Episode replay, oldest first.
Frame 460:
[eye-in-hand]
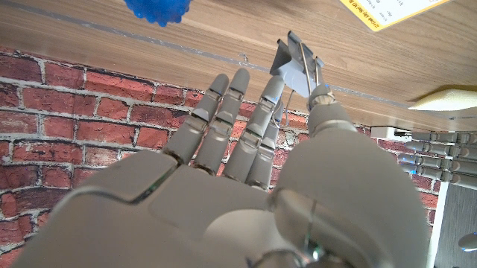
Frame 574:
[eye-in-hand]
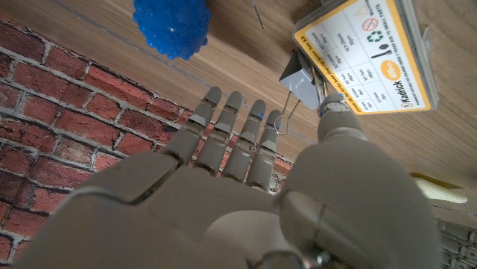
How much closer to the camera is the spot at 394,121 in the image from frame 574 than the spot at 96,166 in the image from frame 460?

0.290 meters.

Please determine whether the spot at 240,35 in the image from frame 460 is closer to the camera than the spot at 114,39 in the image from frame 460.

Yes.

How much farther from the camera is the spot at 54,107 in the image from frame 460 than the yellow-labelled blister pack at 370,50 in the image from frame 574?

0.364 meters.

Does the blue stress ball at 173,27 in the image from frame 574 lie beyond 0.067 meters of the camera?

Yes.

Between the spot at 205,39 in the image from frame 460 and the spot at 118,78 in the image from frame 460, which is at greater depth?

The spot at 118,78 in the image from frame 460.

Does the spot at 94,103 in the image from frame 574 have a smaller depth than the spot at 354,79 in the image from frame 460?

No.

